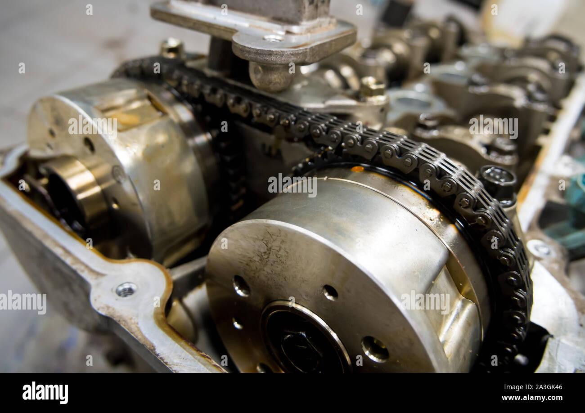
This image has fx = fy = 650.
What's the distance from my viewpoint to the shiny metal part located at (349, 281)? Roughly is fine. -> Around 0.22 m
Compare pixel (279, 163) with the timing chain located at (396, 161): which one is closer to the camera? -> The timing chain located at (396, 161)
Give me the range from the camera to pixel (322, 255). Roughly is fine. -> Around 0.22 m
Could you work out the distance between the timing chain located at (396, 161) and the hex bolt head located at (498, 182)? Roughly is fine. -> Around 0.05 m
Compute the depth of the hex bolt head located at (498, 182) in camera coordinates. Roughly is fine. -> Around 0.28 m
